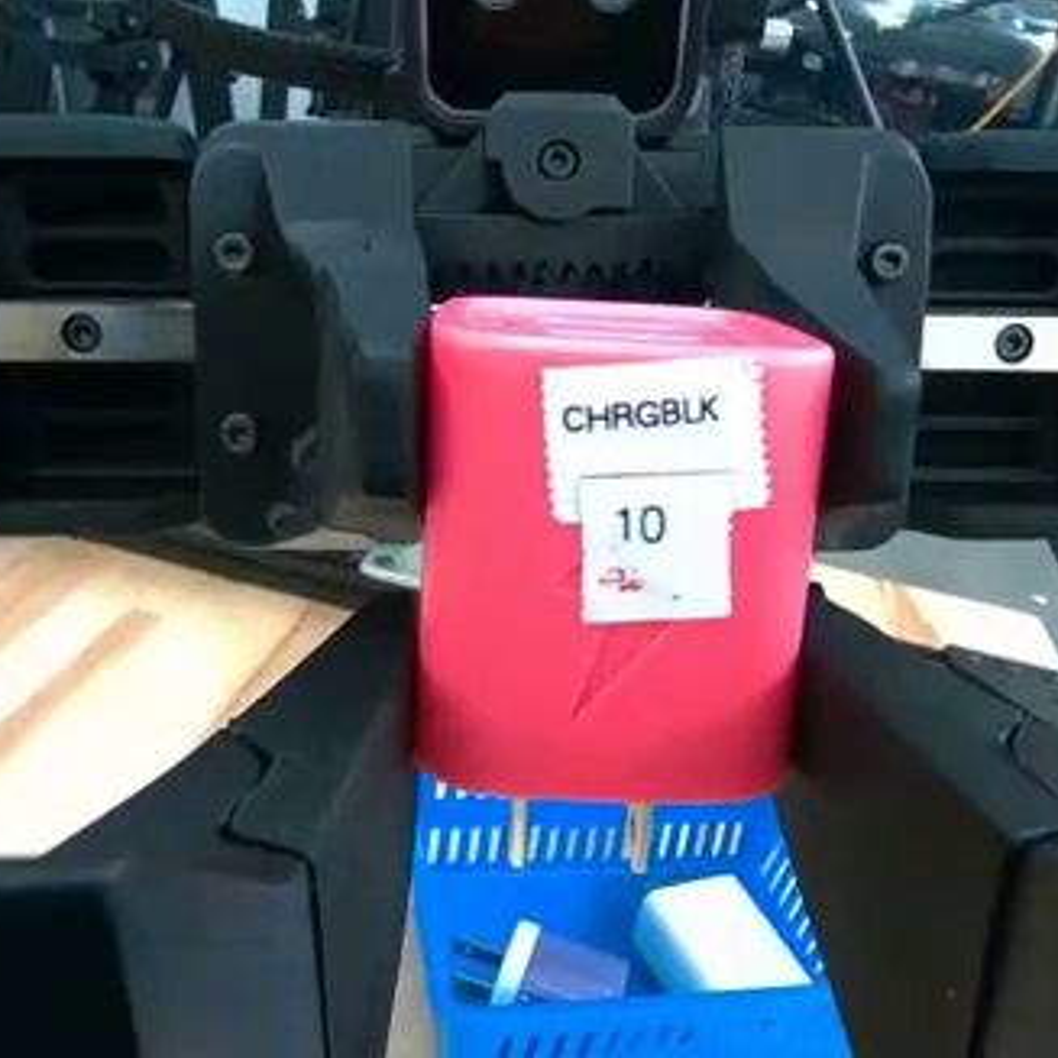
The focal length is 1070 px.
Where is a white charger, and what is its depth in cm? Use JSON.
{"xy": [706, 943], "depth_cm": 30.9}
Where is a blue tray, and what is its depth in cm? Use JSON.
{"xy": [571, 891], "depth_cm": 34.9}
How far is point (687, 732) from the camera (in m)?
0.091
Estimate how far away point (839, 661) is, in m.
0.087
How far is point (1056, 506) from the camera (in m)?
0.166
